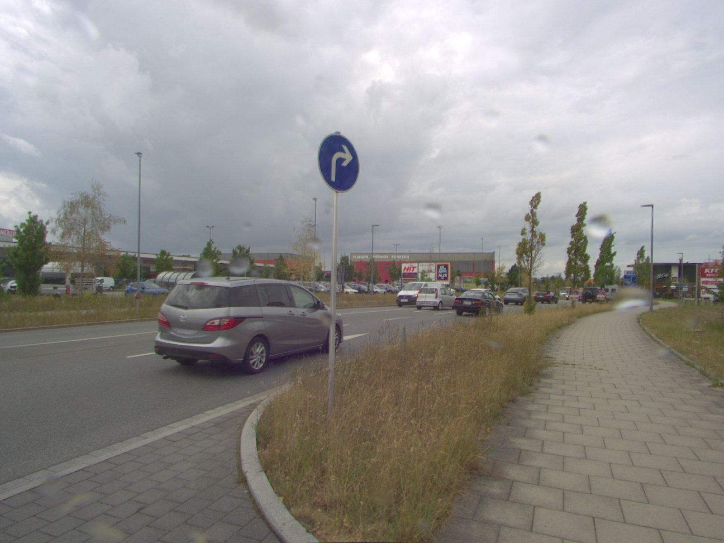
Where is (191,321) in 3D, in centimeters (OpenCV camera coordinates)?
(-264, 75, 685)

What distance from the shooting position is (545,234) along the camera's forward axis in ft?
66.6

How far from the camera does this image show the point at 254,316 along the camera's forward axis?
7.44 metres

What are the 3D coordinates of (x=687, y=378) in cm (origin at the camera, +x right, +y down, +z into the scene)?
(520, 165, 712)

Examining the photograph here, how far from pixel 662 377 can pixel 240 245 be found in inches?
1450

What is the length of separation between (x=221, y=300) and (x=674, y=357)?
9.15 meters

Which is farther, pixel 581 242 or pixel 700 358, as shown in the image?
pixel 581 242

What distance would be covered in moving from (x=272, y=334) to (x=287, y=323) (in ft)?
1.56

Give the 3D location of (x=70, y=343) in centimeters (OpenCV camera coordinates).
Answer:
(-672, 161, 1017)

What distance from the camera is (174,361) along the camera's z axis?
24.3ft

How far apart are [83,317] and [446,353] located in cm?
1355

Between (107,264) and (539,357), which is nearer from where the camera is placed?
(539,357)

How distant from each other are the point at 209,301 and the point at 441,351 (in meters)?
4.94

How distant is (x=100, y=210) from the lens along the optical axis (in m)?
23.4

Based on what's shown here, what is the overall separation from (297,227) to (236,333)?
32.0 meters

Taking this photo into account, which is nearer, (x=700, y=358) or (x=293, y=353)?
(x=293, y=353)

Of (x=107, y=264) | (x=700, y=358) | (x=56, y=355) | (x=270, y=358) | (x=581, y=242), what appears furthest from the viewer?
(x=581, y=242)

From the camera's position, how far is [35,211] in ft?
85.3

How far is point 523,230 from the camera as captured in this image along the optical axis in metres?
20.2

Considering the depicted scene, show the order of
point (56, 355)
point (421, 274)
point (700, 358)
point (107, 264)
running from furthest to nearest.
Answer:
point (421, 274) > point (107, 264) > point (700, 358) > point (56, 355)

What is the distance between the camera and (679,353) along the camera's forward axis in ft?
31.8

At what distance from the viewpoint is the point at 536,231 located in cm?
2009

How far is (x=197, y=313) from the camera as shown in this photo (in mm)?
6830
